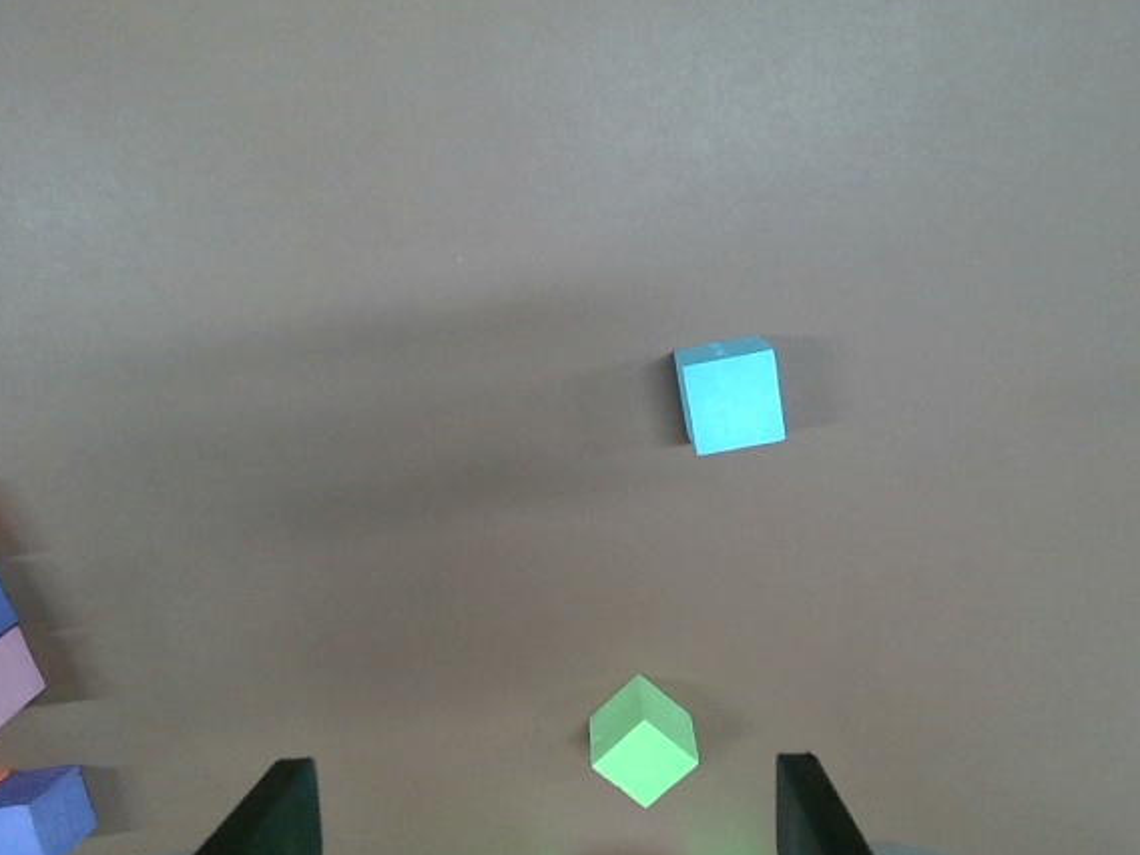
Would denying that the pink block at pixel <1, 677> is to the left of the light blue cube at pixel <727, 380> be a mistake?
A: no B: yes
B
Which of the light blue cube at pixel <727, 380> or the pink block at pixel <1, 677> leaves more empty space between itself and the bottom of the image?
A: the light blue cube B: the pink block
A
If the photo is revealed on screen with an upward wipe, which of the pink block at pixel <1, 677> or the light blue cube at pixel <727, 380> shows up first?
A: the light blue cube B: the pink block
B
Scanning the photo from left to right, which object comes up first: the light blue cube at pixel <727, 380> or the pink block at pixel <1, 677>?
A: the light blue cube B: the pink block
B
